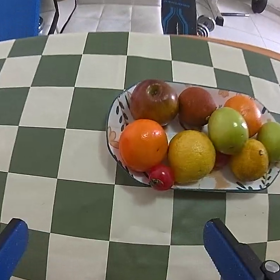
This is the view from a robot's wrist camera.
**How much distance separates the camera from the red apple at x=154, y=102? Answer in a sentence.**
It's roughly 25.1 centimeters from the lens.

**How wide should I open the fingers to get around the small red fruit at x=162, y=177? Tell me briefly.**
Probably around 2.8 centimeters.

**Need to know the nearer one: the blue-padded chair at x=10, y=4 or the small red fruit at x=162, y=177. Tell me briefly.**
The small red fruit, I think.

**Say the depth of the oval patterned plate at x=220, y=183. Answer in a sentence.**
The oval patterned plate at x=220, y=183 sits about 26.2 centimeters away.

